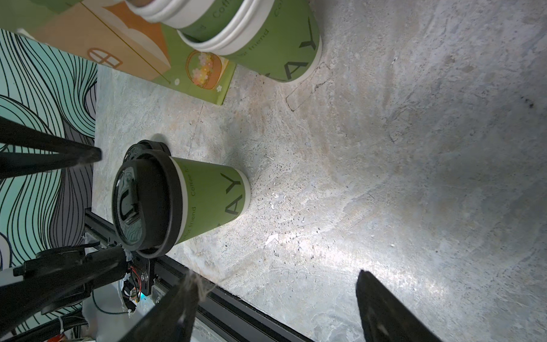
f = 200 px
distance the spot at pixel (311, 305) to the spot at pixel (493, 0) (cm): 28
straight-line distance the spot at pixel (52, 20) to the spot at pixel (197, 183) (cm): 15
camera-to-spot at pixel (197, 183) distance (cm): 18
dist the spot at pixel (470, 63) to the spot at pixel (196, 232) (cm): 26
distance camera to the spot at pixel (470, 63) (cm): 15
viewer distance to the spot at pixel (52, 20) (cm): 15
the spot at pixel (196, 232) range from camera (cm): 19
depth to the spot at pixel (493, 0) (cm): 14
